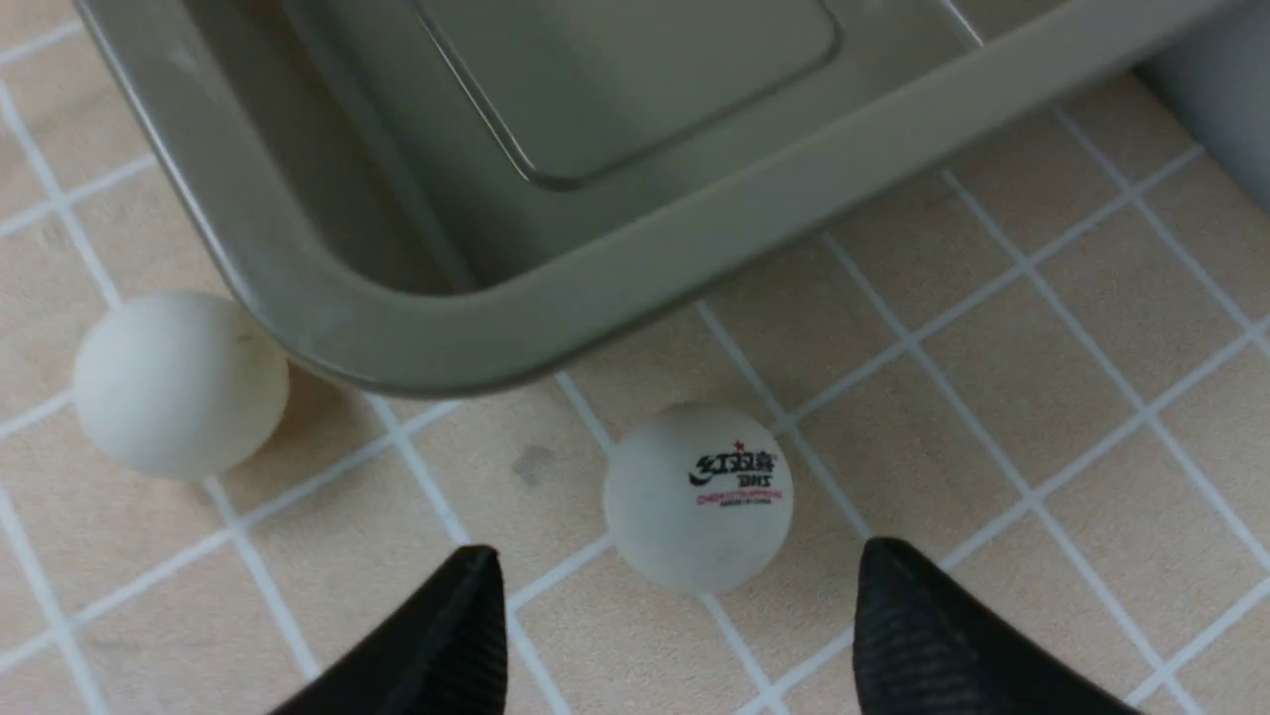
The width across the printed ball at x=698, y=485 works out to 3.9 cm.
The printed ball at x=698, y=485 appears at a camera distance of 17.4 cm.
